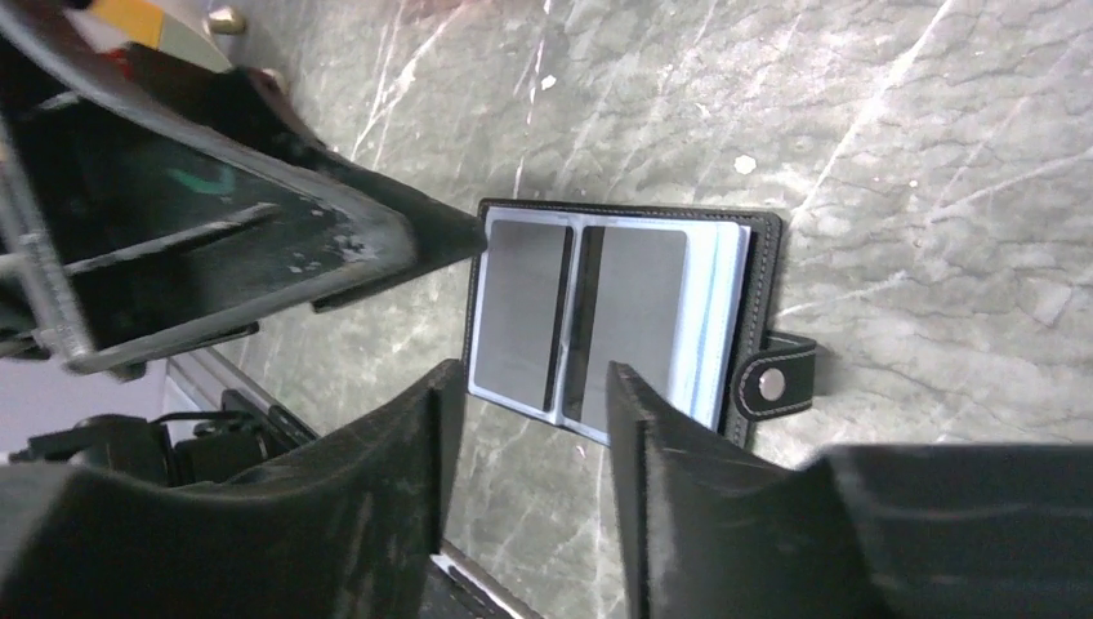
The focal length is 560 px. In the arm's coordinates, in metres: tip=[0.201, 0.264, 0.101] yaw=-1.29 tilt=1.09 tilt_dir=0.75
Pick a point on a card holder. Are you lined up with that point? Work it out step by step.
Card holder: pixel (632, 284)
Going straight down, the gripper lands at: (683, 364)
Offset right in the image ~ -0.023 m
Offset up in the image ~ 0.031 m
Image right, in the arm's axes = (cos(yaw), sin(yaw)) = (cos(-1.29), sin(-1.29)) = (0.277, -0.961)
Image up, in the arm's axes = (-sin(yaw), cos(yaw)) = (0.961, 0.277)
Move = offset right * image right + offset up * image up = -0.023 * (0.277, -0.961) + 0.031 * (0.961, 0.277) = (0.023, 0.031) m
New position = tip + move = (0.201, 0.264) + (0.023, 0.031) = (0.224, 0.295) m
Distance to move = sqrt(0.023**2 + 0.031**2) = 0.039 m
Lined up (within 0.02 m)? 0.039 >= 0.02, so no
